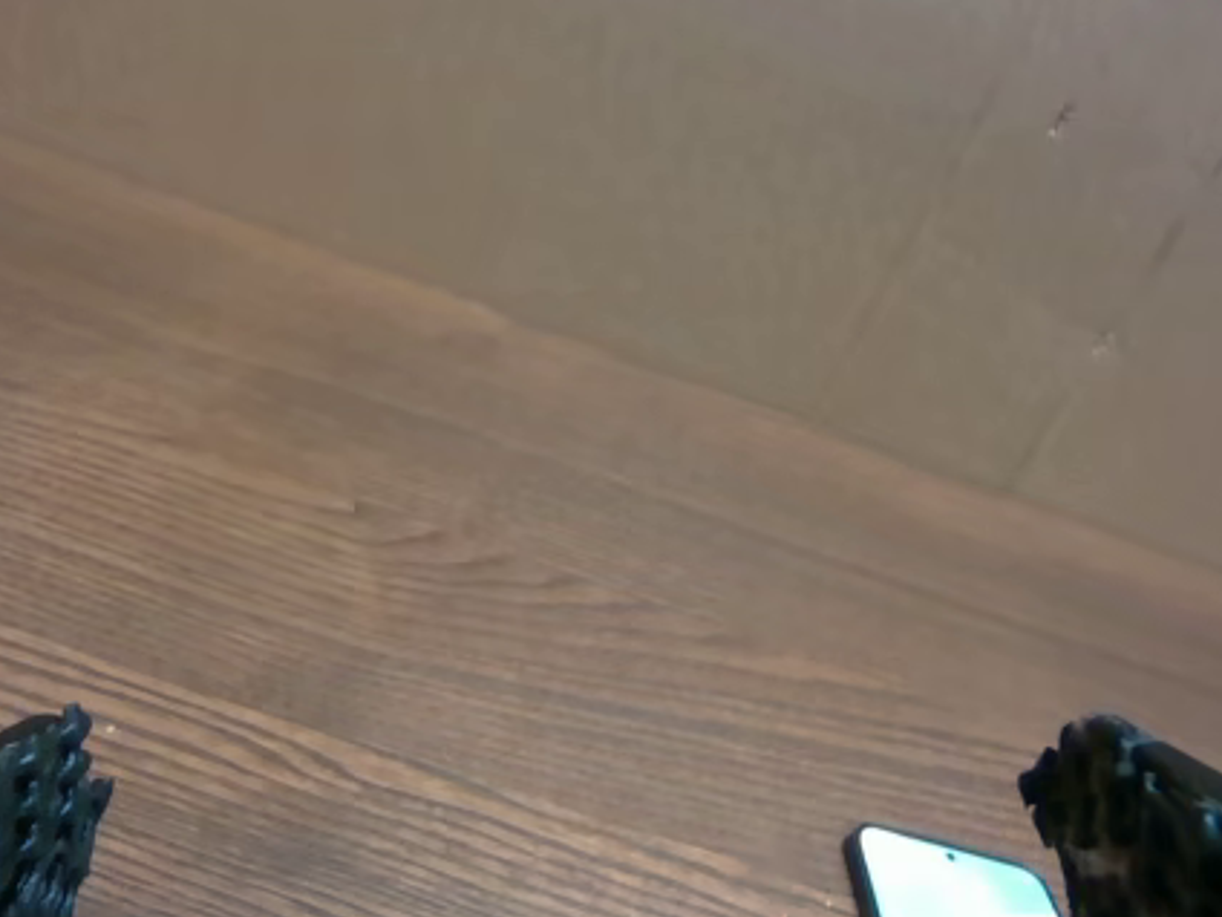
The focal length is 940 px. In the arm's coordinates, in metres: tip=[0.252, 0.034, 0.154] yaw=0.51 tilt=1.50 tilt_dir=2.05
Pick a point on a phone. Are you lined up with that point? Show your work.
Phone: pixel (938, 883)
Going straight down, the gripper lands: below the picture
Error right in the picture ≈ 0.200 m
Error up in the picture ≈ 0.133 m
Picture right, in the arm's axes = (cos(yaw), sin(yaw)) = (cos(0.51), sin(0.51)) = (0.873, 0.488)
Picture up, in the arm's axes = (-sin(yaw), cos(yaw)) = (-0.488, 0.873)
Move = error right × picture right + error up × picture up = 0.200 × (0.873, 0.488) + 0.133 × (-0.488, 0.873) = (0.110, 0.214) m
New position = tip + move = (0.252, 0.034) + (0.110, 0.214) = (0.362, 0.248) m
Length of the move = √(0.110² + 0.214²) = 0.241 m
Lined up (within 0.02 m)? 0.241 ≥ 0.02, so no
